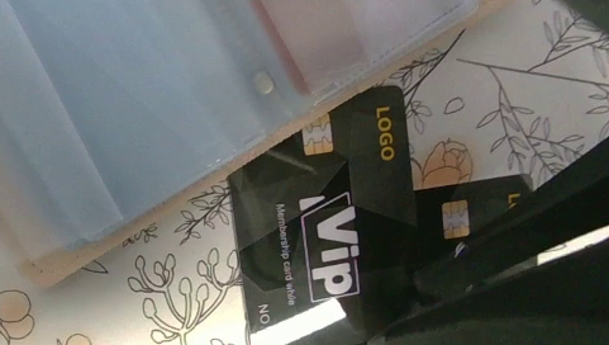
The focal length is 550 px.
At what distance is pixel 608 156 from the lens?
0.13 meters

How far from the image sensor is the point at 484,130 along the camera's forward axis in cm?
17.5

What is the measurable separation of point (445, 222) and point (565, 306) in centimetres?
7.3

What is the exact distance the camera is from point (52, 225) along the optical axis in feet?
0.41

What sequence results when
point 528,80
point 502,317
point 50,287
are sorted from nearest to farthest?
point 502,317 → point 50,287 → point 528,80

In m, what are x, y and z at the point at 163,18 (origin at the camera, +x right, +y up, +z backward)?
(-0.035, 0.038, -0.134)

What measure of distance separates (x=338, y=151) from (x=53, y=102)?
0.08m

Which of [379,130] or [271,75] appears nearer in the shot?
[271,75]

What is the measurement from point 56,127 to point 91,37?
0.02m

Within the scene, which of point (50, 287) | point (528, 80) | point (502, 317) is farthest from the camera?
point (528, 80)

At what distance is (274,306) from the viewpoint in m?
0.15

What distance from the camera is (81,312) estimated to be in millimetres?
137

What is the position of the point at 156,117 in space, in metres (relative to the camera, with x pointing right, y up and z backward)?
(-0.037, 0.014, -0.132)

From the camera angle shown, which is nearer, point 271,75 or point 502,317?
point 502,317

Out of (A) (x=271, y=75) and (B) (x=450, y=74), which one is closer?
(A) (x=271, y=75)

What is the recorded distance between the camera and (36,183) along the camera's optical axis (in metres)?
0.12

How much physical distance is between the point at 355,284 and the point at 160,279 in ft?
0.19

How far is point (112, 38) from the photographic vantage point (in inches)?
5.10

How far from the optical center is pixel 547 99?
0.18 metres

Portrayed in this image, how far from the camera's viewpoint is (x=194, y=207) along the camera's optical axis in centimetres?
14.6

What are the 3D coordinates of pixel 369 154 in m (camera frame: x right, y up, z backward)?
(0.018, 0.005, -0.162)

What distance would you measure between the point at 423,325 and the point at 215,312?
54 mm

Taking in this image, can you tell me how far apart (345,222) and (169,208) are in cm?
5.2
